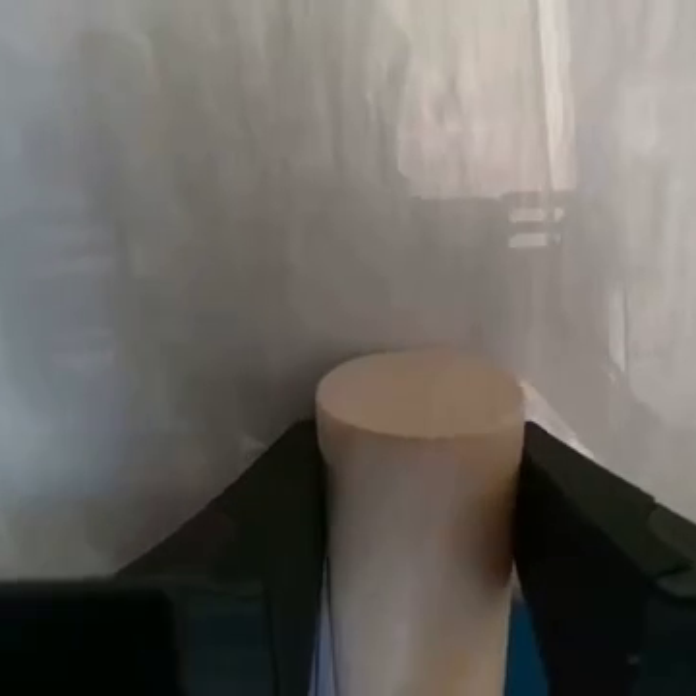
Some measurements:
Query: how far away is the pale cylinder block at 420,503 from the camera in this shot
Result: approx. 8.1cm
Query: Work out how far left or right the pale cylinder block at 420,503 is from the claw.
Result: left by 0.3cm
